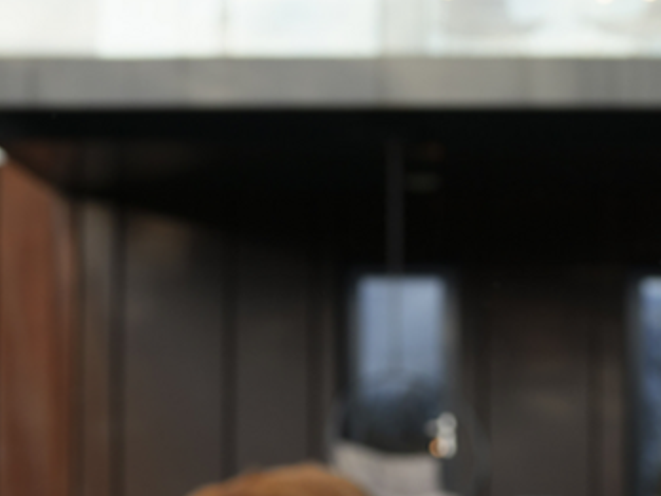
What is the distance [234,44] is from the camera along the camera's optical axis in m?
9.51

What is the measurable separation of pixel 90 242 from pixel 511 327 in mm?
3376

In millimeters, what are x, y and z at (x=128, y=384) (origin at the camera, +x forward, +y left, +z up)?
(11866, 1555, -1078)

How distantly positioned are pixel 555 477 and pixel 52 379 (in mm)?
3979

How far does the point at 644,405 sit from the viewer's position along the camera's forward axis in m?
11.4

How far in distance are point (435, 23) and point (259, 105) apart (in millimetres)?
1210

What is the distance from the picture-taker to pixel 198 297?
470 inches

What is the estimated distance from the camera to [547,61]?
905cm

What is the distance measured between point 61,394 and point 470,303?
3.24m

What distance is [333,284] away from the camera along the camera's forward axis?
1177cm

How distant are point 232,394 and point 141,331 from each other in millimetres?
872

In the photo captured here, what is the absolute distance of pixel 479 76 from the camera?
9127 millimetres

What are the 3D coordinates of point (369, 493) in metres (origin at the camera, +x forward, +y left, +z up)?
(10.32, -0.27, -1.72)

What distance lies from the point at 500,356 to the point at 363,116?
9.46 feet

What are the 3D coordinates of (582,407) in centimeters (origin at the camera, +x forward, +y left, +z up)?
(1130, -195, -124)

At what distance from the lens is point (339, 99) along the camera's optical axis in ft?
30.4

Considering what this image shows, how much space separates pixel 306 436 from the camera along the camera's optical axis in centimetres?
1162

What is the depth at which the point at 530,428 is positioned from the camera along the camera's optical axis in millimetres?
11330
